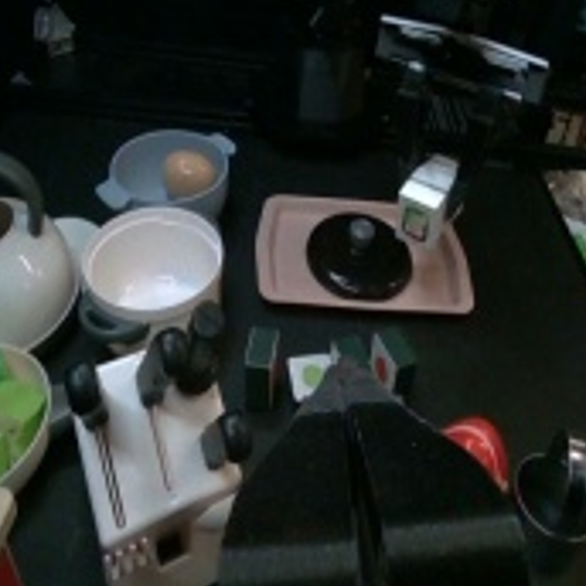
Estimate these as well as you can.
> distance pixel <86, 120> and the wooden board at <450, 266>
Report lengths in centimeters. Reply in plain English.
I'd need a view that shows the wooden board, and this one doesn't.
